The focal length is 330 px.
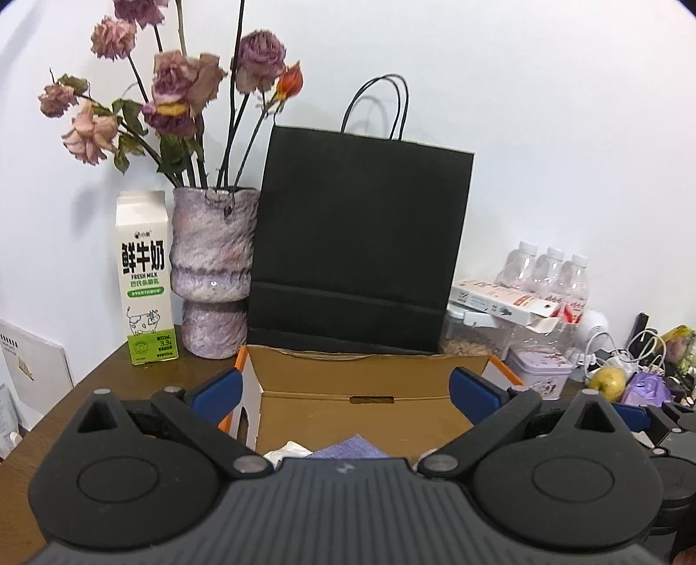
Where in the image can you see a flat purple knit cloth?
(348, 450)

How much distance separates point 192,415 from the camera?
0.077 meters

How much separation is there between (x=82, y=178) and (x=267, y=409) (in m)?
0.574

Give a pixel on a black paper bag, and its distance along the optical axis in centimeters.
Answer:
[361,244], 38.8 centimeters

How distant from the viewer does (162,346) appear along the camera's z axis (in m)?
0.396

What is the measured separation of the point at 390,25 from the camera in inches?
15.20

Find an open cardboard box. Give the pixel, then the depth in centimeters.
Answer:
(370,370), 38.6 centimeters

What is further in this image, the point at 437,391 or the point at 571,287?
the point at 571,287

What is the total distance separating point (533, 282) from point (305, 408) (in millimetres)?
419

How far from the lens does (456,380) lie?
128 millimetres

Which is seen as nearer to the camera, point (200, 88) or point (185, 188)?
point (200, 88)

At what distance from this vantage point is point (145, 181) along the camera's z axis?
464 millimetres

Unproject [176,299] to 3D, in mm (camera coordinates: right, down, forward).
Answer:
(-253, 14, 436)

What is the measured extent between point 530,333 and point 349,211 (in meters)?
0.367

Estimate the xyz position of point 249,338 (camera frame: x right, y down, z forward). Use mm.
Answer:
(-130, 65, 420)

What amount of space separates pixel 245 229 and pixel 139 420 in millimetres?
346

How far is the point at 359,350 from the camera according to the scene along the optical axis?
419 mm

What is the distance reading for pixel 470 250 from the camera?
497 millimetres

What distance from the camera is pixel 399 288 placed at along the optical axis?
0.400m

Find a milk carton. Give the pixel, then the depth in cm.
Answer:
(144, 278), 35.5 cm

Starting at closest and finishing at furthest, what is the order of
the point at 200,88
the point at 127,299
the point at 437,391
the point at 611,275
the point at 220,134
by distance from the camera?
the point at 200,88
the point at 127,299
the point at 437,391
the point at 220,134
the point at 611,275
